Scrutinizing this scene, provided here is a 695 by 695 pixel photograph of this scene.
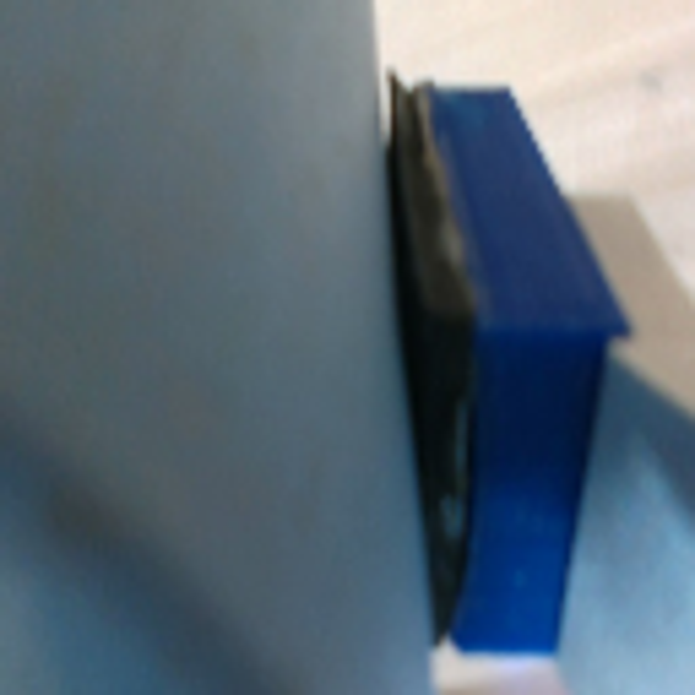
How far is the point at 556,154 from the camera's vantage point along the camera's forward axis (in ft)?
0.684

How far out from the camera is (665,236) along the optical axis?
22.7 centimetres

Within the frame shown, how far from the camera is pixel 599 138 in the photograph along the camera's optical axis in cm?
20.6

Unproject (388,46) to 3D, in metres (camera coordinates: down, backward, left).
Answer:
(-0.063, -0.188, -0.011)

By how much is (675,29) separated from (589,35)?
0.024 metres

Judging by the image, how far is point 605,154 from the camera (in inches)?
8.24

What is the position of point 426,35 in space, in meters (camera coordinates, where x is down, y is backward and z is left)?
(-0.064, -0.187, -0.022)

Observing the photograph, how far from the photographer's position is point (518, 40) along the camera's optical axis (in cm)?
18.9

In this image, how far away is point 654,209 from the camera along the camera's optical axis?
0.724ft

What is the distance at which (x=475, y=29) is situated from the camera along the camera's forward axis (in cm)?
18.7

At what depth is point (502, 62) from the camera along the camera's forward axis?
0.192m

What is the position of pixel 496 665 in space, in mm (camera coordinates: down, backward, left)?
(134, -377, -83)

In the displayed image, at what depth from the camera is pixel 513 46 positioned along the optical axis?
190 millimetres

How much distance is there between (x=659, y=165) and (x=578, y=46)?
0.146 ft
